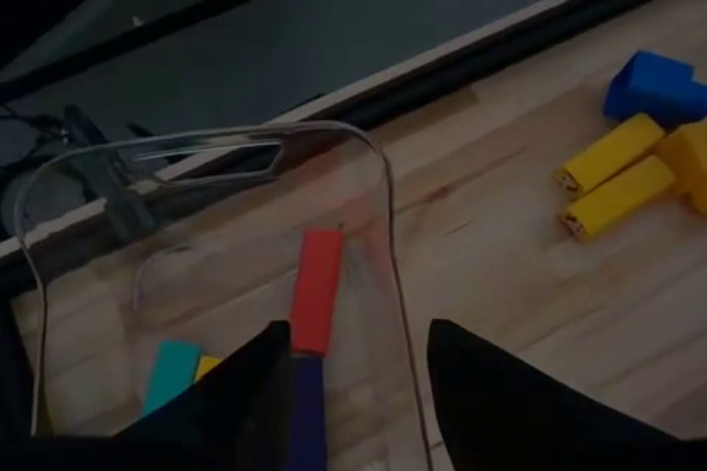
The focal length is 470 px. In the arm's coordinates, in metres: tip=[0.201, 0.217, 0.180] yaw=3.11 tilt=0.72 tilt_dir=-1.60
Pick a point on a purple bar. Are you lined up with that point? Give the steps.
Purple bar: pixel (307, 436)
Where the gripper would land if it went straight down: (342, 409)
Gap right in the picture ≈ -0.019 m
Gap up in the picture ≈ -0.017 m
Picture right, in the arm's axes = (cos(yaw), sin(yaw)) = (cos(3.11), sin(3.11)) = (-1.000, 0.032)
Picture up, in the arm's axes = (-sin(yaw), cos(yaw)) = (-0.032, -1.000)
Move = gap right × picture right + gap up × picture up = -0.019 × (-1.000, 0.032) + (-0.017) × (-0.032, -1.000) = (0.020, 0.016) m
Target = tip + move = (0.201, 0.217) + (0.020, 0.016) = (0.221, 0.233) m
Length of the move = √(0.020² + 0.016²) = 0.026 m
Lined up (within 0.02 m)? 0.026 ≥ 0.02, so no
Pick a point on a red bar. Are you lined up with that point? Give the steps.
Red bar: pixel (318, 292)
Where the gripper would land if it went straight down: (342, 409)
Gap right in the picture ≈ -0.014 m
Gap up in the picture ≈ 0.066 m
Picture right, in the arm's axes = (cos(yaw), sin(yaw)) = (cos(3.11), sin(3.11)) = (-1.000, 0.032)
Picture up, in the arm's axes = (-sin(yaw), cos(yaw)) = (-0.032, -1.000)
Move = gap right × picture right + gap up × picture up = -0.014 × (-1.000, 0.032) + 0.066 × (-0.032, -1.000) = (0.012, -0.066) m
Target = tip + move = (0.201, 0.217) + (0.012, -0.066) = (0.213, 0.151) m
Length of the move = √(0.012² + (-0.066)²) = 0.067 m
Lined up (within 0.02 m)? 0.067 ≥ 0.02, so no
